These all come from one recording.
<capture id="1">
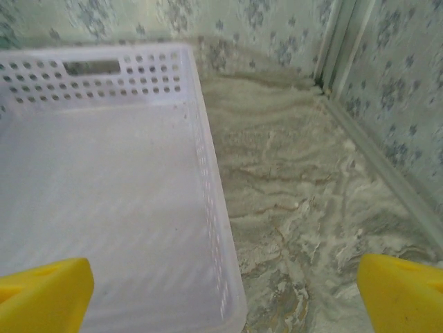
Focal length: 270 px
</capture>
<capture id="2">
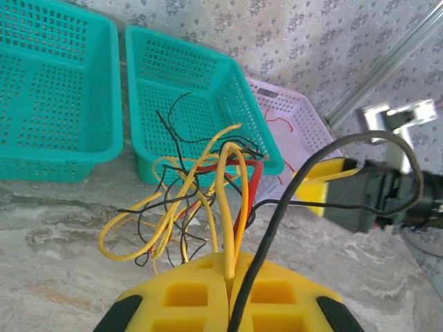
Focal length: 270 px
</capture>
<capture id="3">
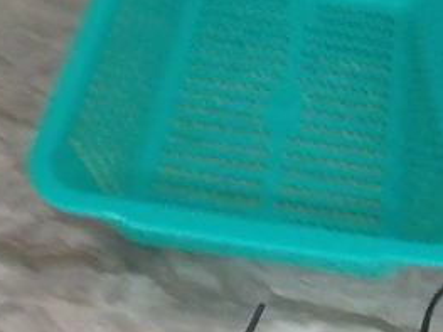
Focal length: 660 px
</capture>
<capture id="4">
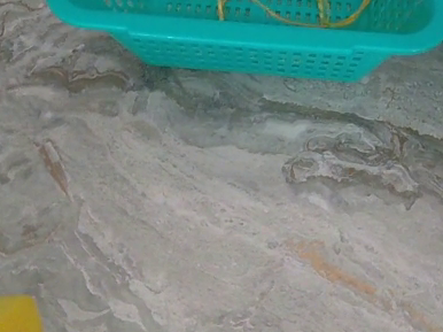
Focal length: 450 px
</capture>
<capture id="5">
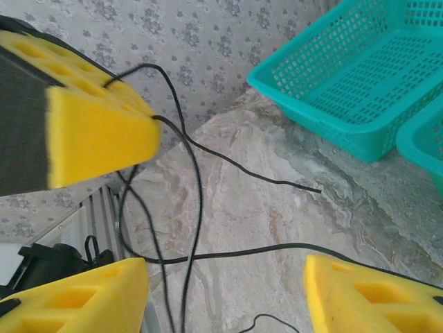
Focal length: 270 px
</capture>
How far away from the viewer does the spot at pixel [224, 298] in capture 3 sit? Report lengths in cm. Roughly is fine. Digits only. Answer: 45
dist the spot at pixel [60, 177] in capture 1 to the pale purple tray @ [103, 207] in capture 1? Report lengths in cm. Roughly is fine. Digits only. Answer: 7
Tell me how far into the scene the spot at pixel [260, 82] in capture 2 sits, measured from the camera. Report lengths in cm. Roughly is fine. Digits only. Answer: 70
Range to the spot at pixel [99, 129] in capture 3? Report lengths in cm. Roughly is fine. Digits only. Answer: 45
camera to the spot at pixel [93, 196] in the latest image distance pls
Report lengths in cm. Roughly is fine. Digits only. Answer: 65
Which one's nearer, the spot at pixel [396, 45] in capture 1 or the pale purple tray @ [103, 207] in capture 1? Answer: pale purple tray @ [103, 207] in capture 1
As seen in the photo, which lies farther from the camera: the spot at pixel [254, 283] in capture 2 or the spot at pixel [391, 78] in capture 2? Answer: spot at pixel [391, 78] in capture 2
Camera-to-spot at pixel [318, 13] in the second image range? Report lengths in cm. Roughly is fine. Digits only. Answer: 66
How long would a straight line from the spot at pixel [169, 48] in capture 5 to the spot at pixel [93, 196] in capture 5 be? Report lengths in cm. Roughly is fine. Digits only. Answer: 39
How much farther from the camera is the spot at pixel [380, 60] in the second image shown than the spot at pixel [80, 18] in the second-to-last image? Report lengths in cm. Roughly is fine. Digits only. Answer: 55
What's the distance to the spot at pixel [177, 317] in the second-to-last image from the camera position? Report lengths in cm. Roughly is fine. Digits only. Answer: 32
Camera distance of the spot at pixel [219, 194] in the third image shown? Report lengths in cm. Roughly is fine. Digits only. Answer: 50
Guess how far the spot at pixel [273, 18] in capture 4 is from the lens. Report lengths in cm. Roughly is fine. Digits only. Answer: 40
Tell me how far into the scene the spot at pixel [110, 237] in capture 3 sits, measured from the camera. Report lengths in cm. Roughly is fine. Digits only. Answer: 48
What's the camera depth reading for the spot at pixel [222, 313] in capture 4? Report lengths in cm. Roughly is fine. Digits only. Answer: 32
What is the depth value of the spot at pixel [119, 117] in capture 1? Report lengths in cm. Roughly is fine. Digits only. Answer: 36
